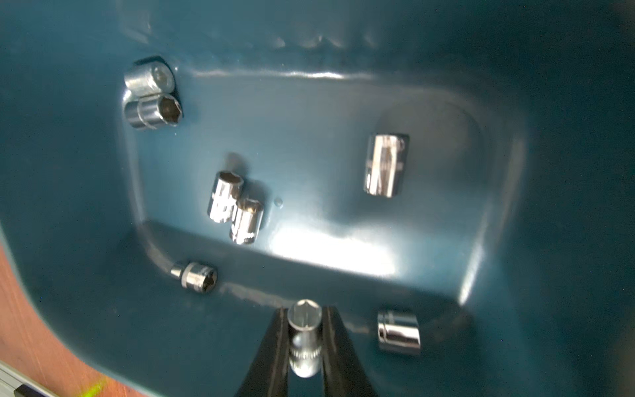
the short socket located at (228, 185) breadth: 1.4 cm
